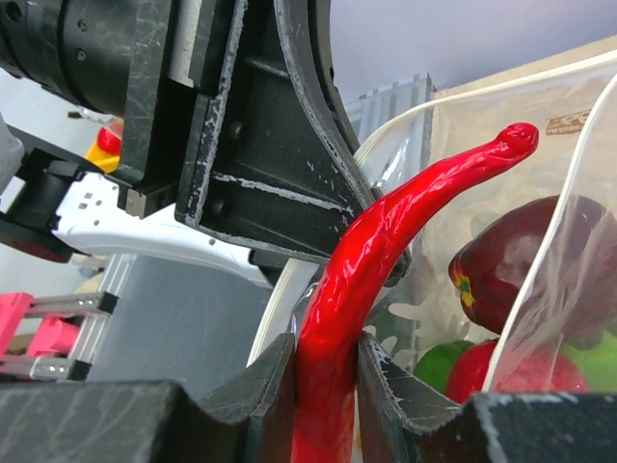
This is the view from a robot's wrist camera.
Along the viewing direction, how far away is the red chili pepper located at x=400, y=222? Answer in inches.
4.6 in
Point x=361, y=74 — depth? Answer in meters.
0.552 m
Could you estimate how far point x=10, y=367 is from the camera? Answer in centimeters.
74.9 cm
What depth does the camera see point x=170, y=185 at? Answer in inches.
5.9 in
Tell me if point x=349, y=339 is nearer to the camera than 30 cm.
yes
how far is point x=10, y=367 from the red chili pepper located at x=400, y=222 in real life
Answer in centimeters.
86.7 cm
